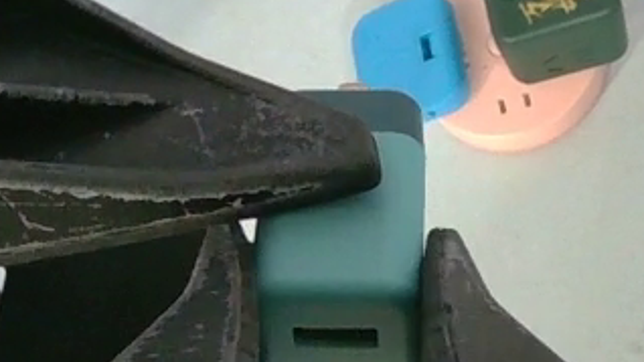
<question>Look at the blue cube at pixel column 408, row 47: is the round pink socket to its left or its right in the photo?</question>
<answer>Right.</answer>
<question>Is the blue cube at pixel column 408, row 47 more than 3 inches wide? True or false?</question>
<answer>False.</answer>
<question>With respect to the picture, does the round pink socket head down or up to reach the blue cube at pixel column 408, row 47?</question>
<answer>Up.</answer>
